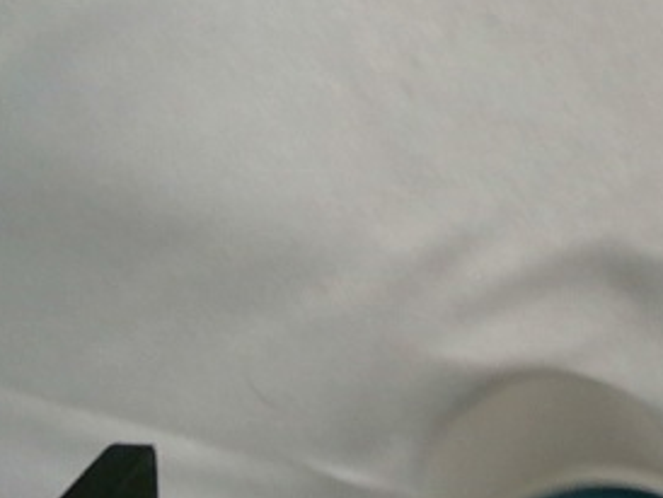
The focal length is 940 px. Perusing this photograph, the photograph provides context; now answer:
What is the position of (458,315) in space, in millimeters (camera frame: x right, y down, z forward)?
(43, 22, 316)

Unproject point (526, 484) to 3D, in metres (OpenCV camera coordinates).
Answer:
(0.050, 0.060, 0.243)

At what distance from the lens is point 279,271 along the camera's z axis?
31.8cm

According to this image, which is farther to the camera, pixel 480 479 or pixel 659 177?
pixel 659 177

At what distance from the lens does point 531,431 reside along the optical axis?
0.911 feet

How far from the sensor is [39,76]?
31.2 cm

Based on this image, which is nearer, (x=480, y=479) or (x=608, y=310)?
(x=480, y=479)

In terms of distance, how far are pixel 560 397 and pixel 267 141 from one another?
0.125 m

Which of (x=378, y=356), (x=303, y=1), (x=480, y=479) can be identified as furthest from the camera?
(x=378, y=356)

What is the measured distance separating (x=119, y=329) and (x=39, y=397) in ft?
0.113

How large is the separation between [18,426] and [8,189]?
0.257 feet

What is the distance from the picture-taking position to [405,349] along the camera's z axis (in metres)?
0.320

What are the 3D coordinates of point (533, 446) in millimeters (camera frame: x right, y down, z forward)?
(57, 56, 266)

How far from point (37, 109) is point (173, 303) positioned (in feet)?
0.247

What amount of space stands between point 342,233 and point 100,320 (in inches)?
3.28

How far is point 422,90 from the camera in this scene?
302 millimetres

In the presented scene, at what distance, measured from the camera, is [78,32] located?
1.010 ft

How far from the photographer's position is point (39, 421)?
0.335 meters

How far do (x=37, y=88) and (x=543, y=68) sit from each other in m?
0.162

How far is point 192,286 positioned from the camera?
1.054 feet

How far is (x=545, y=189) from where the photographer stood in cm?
30.5

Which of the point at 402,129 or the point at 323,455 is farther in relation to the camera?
the point at 323,455

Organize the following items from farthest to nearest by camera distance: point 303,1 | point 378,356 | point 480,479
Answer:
point 378,356, point 303,1, point 480,479
